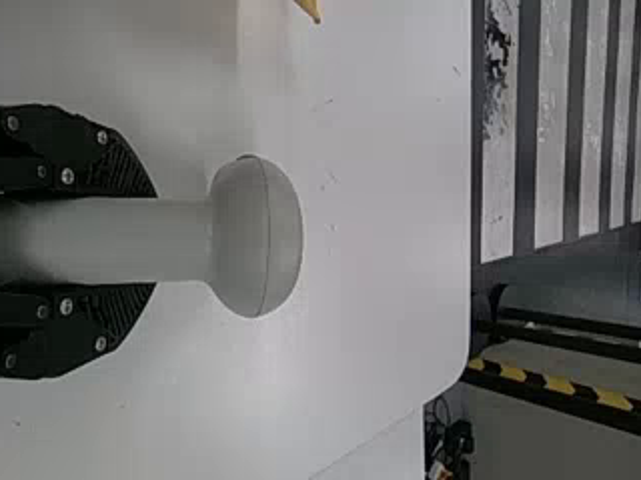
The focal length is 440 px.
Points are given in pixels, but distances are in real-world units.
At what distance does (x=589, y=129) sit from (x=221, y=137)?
394.1 centimetres

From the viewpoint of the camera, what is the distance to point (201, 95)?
23.4 cm

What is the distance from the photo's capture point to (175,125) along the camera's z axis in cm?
22.4

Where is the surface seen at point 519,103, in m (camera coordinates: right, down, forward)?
(1.097, -0.761, 2.474)

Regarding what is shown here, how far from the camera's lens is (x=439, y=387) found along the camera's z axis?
1.458ft

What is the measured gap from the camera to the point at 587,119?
342.5 cm

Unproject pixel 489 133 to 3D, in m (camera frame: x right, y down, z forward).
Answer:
(0.839, -0.536, 2.224)

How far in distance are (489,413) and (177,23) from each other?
2271 millimetres

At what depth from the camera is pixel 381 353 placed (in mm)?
369

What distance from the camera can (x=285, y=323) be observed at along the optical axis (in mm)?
290

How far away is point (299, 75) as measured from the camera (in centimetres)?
28.5

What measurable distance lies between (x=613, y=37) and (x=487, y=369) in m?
3.34

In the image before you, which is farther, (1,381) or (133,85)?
(133,85)

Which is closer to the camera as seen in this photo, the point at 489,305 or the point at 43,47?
the point at 43,47

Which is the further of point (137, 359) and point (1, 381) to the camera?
point (137, 359)

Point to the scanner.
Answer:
(255, 241)

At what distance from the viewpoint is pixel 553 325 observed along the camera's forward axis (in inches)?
89.76

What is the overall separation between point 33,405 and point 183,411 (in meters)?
0.08
